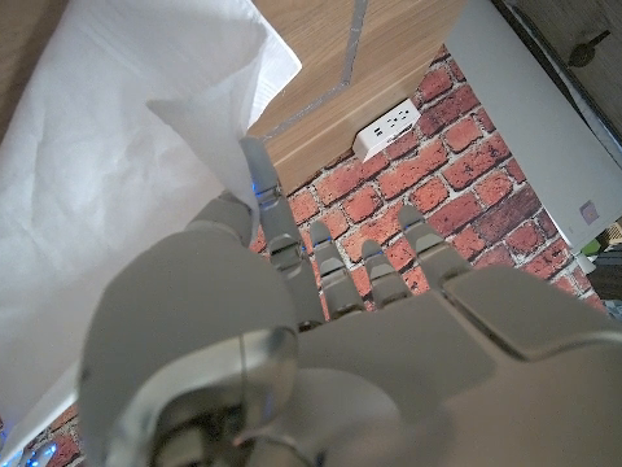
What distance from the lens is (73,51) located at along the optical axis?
18.1 centimetres

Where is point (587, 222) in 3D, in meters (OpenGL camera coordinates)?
(1.317, 0.047, -1.401)

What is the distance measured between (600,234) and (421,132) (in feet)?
4.430

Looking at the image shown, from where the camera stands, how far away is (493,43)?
1520 mm

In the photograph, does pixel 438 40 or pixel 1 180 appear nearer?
pixel 1 180

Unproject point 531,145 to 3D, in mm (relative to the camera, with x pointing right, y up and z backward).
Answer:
(1084, 393, -1448)

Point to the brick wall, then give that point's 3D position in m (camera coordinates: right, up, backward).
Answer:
(417, 195), at (0.259, 0.085, -0.709)

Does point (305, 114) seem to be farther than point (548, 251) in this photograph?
No

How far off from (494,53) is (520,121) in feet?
1.147

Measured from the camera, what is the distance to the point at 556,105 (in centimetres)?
148.3

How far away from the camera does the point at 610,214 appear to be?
1.413 metres

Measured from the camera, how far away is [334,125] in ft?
1.737

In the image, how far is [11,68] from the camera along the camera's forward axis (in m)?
0.168

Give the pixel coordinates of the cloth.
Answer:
(105, 195)

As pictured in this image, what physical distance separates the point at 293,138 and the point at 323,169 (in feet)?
0.793

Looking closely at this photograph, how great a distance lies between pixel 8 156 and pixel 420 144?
72.9cm

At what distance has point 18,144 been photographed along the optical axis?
0.658 feet

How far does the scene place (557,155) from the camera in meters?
1.445

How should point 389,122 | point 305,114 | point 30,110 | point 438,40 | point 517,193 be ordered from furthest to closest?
point 517,193
point 389,122
point 438,40
point 305,114
point 30,110
